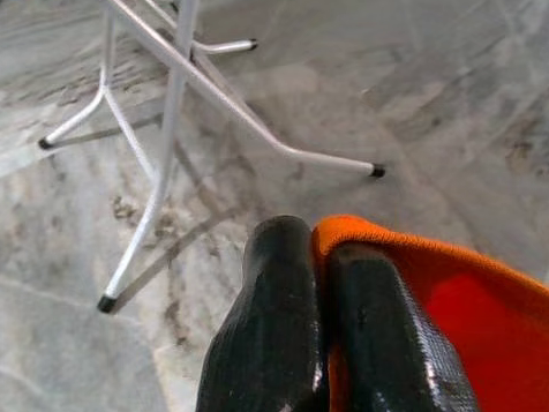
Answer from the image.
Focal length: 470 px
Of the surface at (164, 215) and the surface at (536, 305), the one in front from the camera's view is the surface at (536, 305).
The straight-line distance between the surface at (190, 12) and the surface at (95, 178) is 0.542 meters.
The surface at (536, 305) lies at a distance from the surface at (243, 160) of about 0.942 meters.
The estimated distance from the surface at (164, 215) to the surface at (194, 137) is 0.216 meters.
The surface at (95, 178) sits 1.045 meters from the camera.
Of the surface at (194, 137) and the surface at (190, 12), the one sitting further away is the surface at (194, 137).
